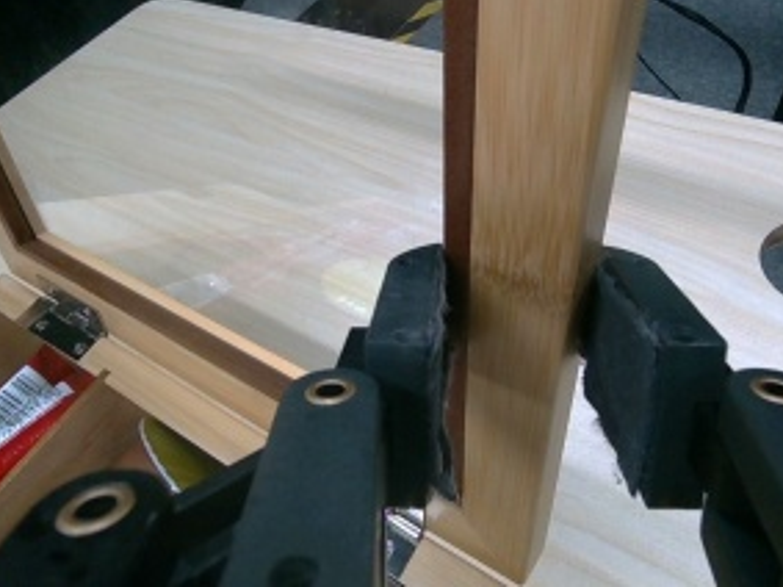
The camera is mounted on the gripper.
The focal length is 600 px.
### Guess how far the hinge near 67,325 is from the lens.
The range from the camera to the hinge near 67,325 is 21.7 cm.

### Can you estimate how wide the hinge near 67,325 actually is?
The real-world width of the hinge near 67,325 is close to 1.7 cm.

